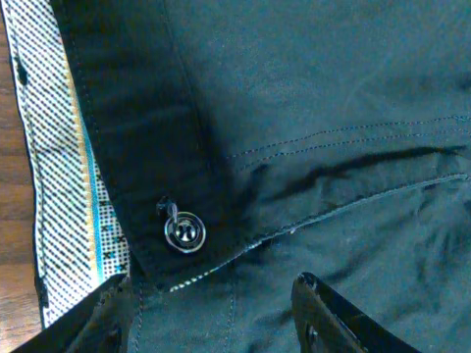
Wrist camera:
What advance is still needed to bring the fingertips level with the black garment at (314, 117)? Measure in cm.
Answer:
7.7 cm
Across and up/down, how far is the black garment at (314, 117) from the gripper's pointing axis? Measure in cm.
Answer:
right by 4.8 cm and up by 3.1 cm
